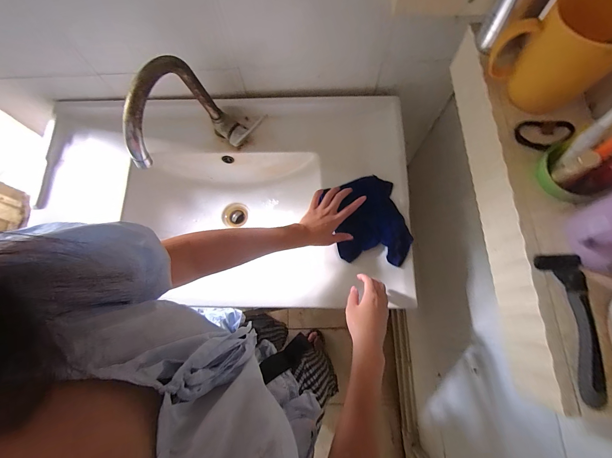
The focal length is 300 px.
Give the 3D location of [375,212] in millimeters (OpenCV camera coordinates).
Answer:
(146, -35, 624)

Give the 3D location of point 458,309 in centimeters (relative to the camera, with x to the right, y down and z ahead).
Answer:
(49.8, 26.3, 96.5)

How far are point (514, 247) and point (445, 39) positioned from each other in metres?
0.429

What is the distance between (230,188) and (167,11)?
37.8cm

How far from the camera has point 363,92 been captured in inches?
26.25

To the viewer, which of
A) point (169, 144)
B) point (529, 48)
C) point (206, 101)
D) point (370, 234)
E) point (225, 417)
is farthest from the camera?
point (169, 144)

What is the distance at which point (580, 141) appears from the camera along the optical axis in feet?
0.928

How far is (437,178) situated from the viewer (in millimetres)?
939

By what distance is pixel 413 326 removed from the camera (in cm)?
104.3

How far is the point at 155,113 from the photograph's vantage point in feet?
2.273

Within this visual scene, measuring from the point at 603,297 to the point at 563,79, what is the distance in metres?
0.223

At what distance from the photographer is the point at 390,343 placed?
1.217m

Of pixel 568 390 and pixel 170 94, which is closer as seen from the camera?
pixel 568 390

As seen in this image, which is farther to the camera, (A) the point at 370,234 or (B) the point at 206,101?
(A) the point at 370,234

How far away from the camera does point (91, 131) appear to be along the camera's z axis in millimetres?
694

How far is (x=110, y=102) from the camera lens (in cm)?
68.2

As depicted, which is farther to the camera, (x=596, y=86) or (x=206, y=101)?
(x=206, y=101)

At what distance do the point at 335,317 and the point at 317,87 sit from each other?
3.030 ft

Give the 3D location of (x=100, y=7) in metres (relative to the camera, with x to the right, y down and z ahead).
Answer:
(-0.367, -0.397, 0.527)

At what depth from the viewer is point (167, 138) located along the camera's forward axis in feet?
2.307

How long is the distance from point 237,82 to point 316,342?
1.006 metres

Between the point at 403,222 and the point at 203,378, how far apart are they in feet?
1.563

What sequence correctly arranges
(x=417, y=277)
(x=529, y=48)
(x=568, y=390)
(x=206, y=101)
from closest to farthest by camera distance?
(x=568, y=390) < (x=529, y=48) < (x=206, y=101) < (x=417, y=277)
